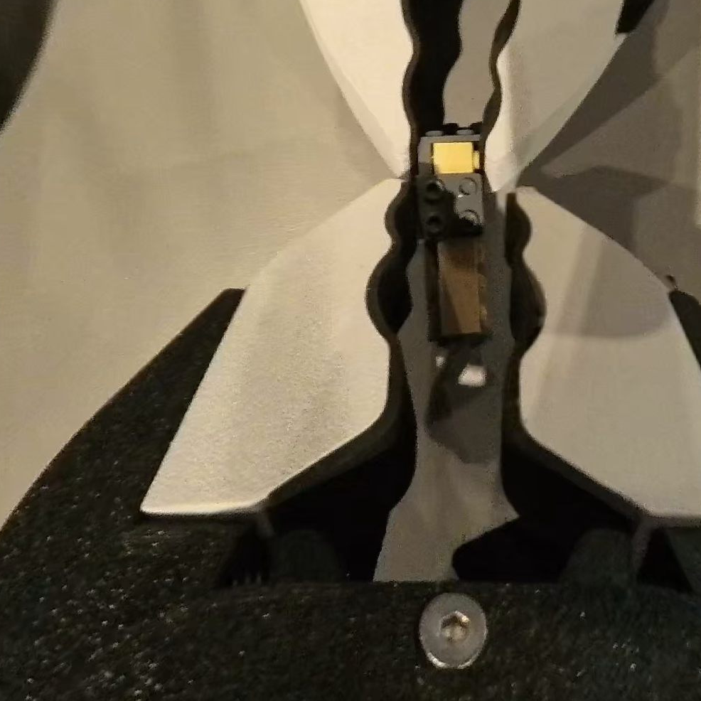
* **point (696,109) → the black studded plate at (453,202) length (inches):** 3.0
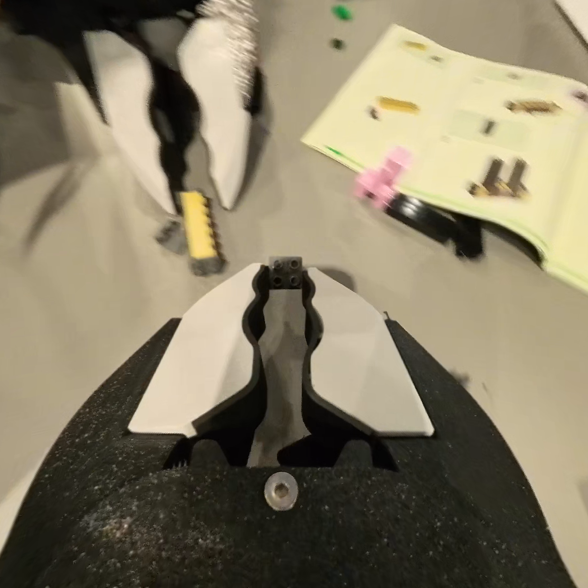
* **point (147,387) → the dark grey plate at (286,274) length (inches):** 3.2
